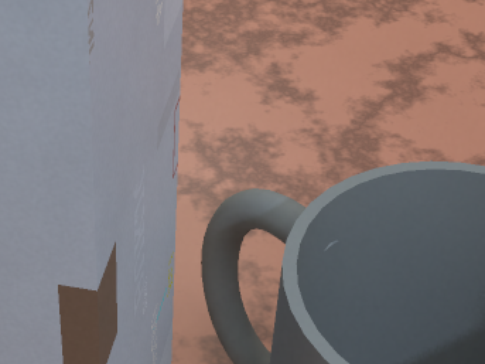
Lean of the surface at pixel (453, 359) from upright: 0°
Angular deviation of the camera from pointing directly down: 51°
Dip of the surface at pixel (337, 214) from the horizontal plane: 90°
